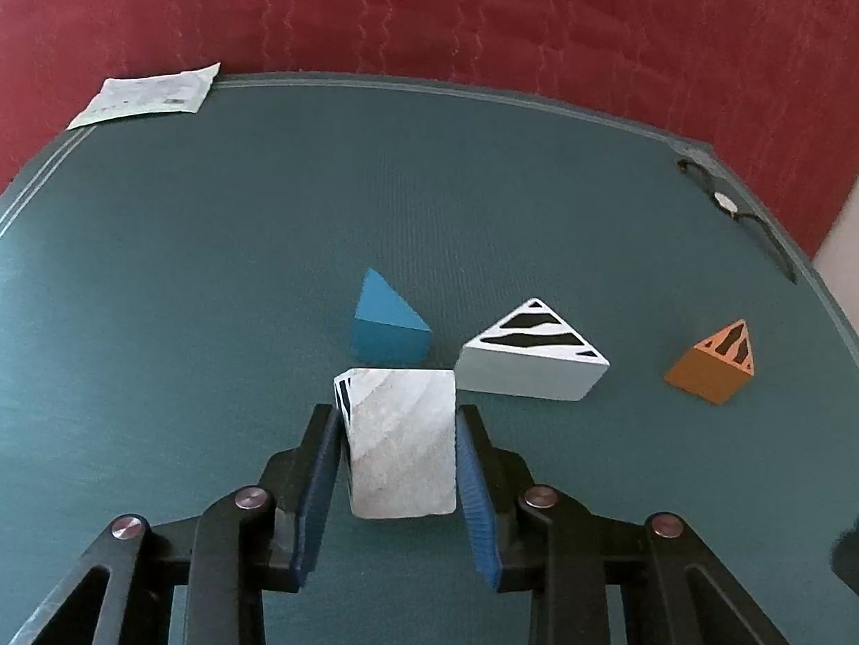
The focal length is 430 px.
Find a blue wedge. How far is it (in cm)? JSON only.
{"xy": [388, 327], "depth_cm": 14.9}
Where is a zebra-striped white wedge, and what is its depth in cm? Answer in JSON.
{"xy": [532, 355], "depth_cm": 14.7}
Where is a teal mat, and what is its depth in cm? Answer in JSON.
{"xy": [119, 372], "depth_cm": 15.1}
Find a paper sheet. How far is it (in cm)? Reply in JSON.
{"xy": [147, 94], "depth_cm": 32.6}
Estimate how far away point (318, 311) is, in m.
0.19
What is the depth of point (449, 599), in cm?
11.3
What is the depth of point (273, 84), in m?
0.36
